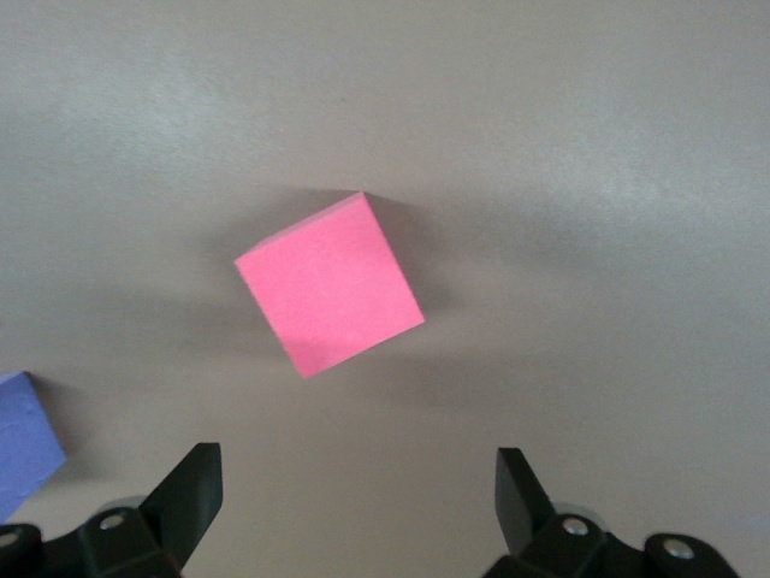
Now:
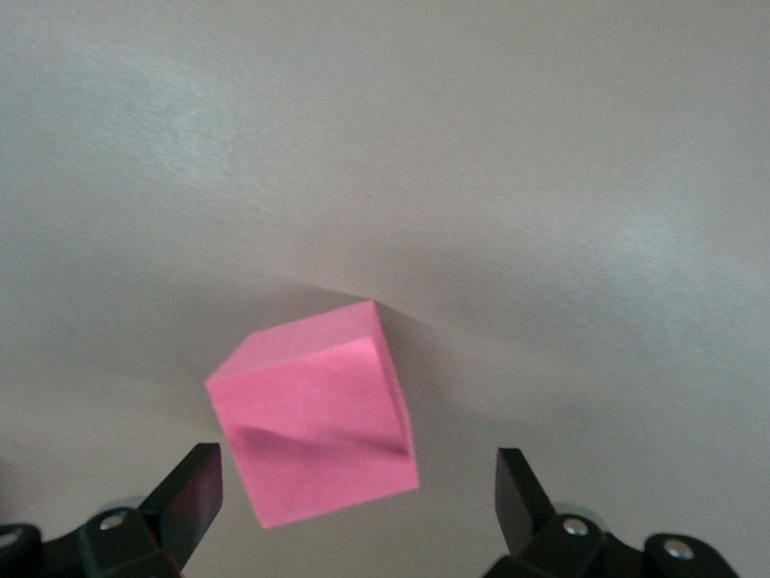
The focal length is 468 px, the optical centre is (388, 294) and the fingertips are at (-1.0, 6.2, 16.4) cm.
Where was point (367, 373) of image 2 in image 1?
[366, 230]
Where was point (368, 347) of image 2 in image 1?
[363, 208]
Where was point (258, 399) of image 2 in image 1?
[280, 267]
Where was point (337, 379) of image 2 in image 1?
[342, 240]
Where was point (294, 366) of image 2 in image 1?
[306, 235]
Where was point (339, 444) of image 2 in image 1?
[353, 295]
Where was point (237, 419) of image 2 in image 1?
[266, 286]
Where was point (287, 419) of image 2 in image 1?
[306, 280]
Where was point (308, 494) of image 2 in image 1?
[334, 341]
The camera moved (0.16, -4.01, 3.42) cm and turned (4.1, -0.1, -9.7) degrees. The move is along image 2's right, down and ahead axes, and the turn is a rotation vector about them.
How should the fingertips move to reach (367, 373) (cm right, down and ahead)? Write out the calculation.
Match in image 1: (366, 230)
Lens distortion: small
Corrected for the turn = (366, 230) rotated by (-4.1, 0.1, 9.7) degrees = (375, 261)
Disparity in y = 261 - 373 = -112 px
Pixels from centre = 261 - 294 = -33 px
Depth = (focal length · move down - pixels from centre · move ahead) / disparity = (468 · (-4.01) - (-33) · 3.42) / (-112) = (-1876.68 - (-112.86)) / (-112) = -1763.82 / (-112) = 15.7 cm
Right of the camera = (x - centre x) · depth / focal length = (367 - 388) · 15.7 / 468 = -0.7 cm
Down from the camera = (y - centre y) · depth / focal length = (373 - 294) · 15.7 / 468 = 2.7 cm
From the fingertips = (right, down, depth) - fingertips = (-0.7, 2.7, 15.7) - (-1.0, 6.2, 16.4) = (0.3, -3.5, -0.7) cm
Is that point where the fingertips would close? no
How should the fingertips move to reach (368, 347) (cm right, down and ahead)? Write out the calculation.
Match in image 1: (363, 208)
Lens distortion: small
Corrected for the turn = (363, 208) rotated by (-4.1, 0.1, 9.7) degrees = (376, 239)
Disparity in y = 239 - 347 = -108 px
Pixels from centre = 239 - 294 = -55 px
Depth = (focal length · move down - pixels from centre · move ahead) / disparity = (468 · (-4.01) - (-55) · 3.42) / (-108) = (-1876.68 - (-188.1)) / (-108) = -1688.58 / (-108) = 15.6 cm
Right of the camera = (x - centre x) · depth / focal length = (368 - 388) · 15.6 / 468 = -0.7 cm
Down from the camera = (y - centre y) · depth / focal length = (347 - 294) · 15.6 / 468 = 1.8 cm
From the fingertips = (right, down, depth) - fingertips = (-0.7, 1.8, 15.6) - (-1.0, 6.2, 16.4) = (0.3, -4.4, -0.8) cm
Is that point where the fingertips would close? no
